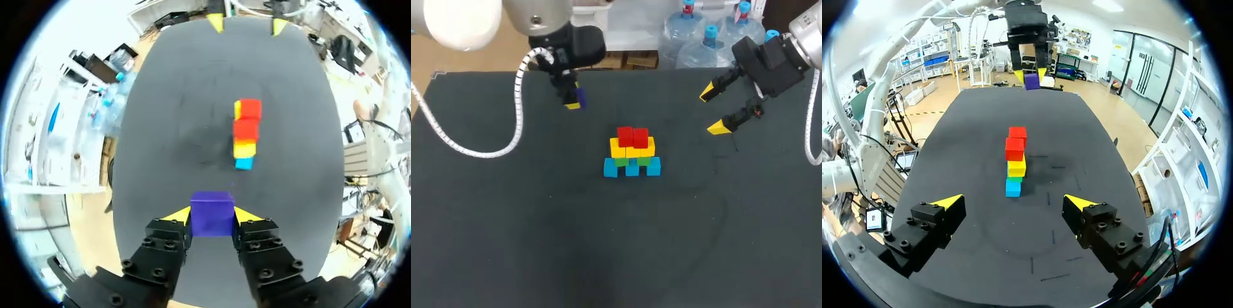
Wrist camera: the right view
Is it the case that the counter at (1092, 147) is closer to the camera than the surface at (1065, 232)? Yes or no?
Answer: no
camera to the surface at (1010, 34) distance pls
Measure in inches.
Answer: It's roughly 7.5 inches from the lens.
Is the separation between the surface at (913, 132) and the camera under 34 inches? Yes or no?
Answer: no
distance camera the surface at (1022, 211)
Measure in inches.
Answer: Depth: 10.3 inches.
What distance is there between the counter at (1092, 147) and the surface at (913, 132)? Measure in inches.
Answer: Looks like 85.5 inches.
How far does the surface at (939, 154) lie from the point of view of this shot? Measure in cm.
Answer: It's about 35.3 centimetres away.
